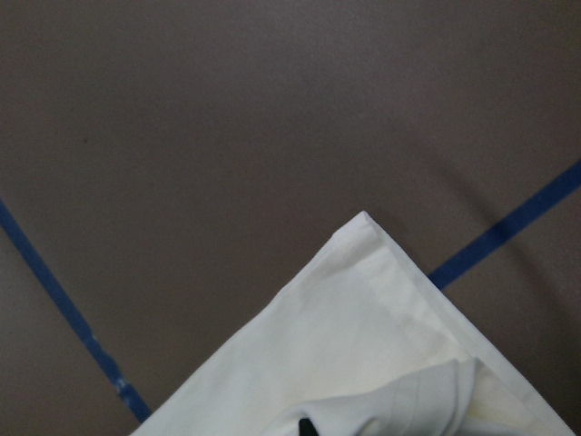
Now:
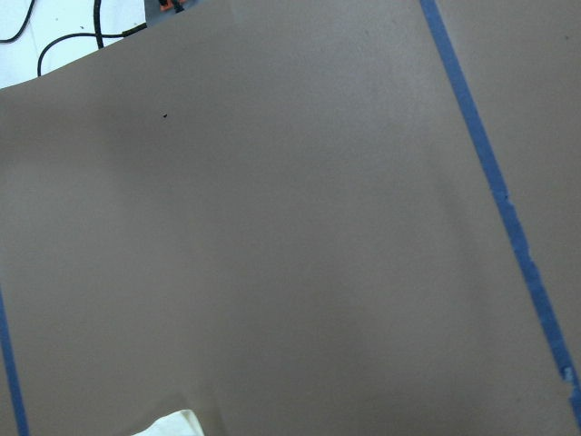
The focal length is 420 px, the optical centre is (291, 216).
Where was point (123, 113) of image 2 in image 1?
out of view
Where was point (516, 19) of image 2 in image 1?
out of view
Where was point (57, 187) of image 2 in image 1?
out of view
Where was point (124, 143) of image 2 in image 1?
out of view
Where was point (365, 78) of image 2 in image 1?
out of view
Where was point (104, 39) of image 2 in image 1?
out of view
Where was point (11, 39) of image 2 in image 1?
out of view
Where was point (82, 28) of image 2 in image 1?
out of view
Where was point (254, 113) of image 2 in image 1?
out of view
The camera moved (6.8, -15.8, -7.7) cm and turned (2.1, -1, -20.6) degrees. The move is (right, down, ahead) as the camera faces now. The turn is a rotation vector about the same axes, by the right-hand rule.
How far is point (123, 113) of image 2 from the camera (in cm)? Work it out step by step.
Match in image 1: out of view, so can't triangulate
Depth ~ 34.6 cm
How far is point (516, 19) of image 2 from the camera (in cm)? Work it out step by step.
Match in image 1: out of view, so can't triangulate
Depth ~ 29.1 cm
